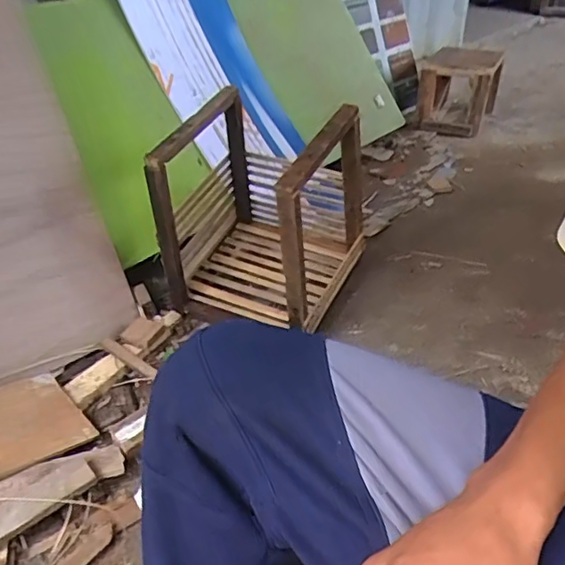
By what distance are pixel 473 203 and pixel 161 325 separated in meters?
1.02

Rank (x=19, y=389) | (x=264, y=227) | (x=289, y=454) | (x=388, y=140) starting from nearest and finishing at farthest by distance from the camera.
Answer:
(x=289, y=454) → (x=19, y=389) → (x=264, y=227) → (x=388, y=140)

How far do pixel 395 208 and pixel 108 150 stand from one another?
0.79 meters

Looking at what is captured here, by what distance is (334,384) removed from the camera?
1.228 feet

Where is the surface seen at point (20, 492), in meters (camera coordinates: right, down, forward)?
(-0.358, 0.286, 0.785)

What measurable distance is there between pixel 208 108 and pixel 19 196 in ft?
1.22

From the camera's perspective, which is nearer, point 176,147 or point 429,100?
point 176,147

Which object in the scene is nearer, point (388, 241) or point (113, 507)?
point (113, 507)

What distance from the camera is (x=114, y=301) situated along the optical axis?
1.14m

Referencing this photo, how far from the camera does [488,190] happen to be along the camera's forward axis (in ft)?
5.67

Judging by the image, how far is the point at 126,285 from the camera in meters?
1.19

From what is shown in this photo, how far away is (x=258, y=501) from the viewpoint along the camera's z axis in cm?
36.6

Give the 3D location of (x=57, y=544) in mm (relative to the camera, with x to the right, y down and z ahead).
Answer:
(-306, 357, 784)

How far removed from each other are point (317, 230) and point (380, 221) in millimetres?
310

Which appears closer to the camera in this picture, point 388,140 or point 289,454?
point 289,454

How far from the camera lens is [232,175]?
1.23 meters

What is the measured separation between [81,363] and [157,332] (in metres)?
0.14

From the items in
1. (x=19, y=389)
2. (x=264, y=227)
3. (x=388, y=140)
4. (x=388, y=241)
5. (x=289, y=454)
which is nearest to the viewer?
(x=289, y=454)

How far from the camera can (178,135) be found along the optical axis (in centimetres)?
96.8

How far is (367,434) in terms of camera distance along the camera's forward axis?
37.1cm

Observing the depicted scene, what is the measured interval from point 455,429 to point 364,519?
0.289ft

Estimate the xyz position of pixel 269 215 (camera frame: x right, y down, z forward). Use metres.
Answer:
(-0.028, -0.147, 1.255)

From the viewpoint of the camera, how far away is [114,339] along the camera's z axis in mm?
1084
